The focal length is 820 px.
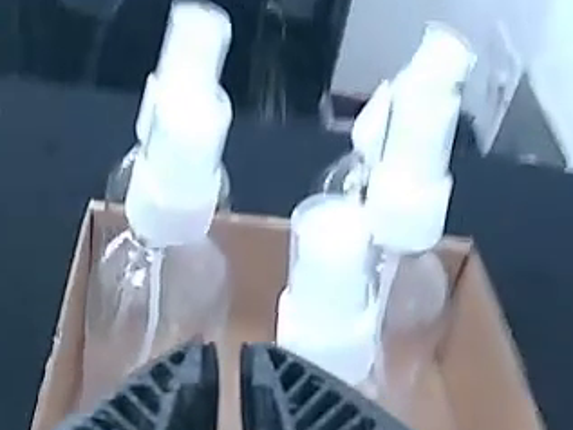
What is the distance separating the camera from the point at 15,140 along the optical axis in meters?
0.397

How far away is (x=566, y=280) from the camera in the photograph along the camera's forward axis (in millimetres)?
369

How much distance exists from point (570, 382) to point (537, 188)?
0.124m

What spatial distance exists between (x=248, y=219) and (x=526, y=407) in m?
0.132

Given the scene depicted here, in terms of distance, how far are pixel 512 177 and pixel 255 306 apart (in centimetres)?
16.0

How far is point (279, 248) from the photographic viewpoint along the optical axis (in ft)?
1.119

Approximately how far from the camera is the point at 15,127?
405mm

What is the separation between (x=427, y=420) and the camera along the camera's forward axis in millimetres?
304

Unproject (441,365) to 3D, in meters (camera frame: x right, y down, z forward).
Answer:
(0.061, 0.060, 0.324)

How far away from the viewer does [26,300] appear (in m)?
0.322

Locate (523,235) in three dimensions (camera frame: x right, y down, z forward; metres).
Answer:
(0.112, 0.010, 0.389)

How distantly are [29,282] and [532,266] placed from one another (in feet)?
0.719

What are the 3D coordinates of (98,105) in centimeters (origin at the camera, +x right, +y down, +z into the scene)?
(-9.8, -5.7, 42.8)

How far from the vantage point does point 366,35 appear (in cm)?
169.1

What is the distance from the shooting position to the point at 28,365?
29.7cm

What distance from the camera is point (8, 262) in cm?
33.5
